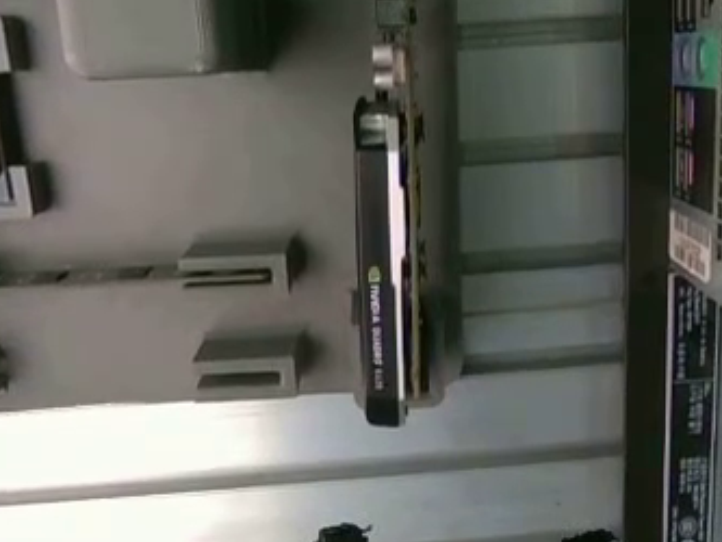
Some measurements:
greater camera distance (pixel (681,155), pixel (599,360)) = pixel (599,360)
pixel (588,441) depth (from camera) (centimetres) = 32.7
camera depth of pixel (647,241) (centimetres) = 29.1
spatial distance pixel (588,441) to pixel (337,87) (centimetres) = 16.4
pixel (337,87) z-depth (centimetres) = 29.4
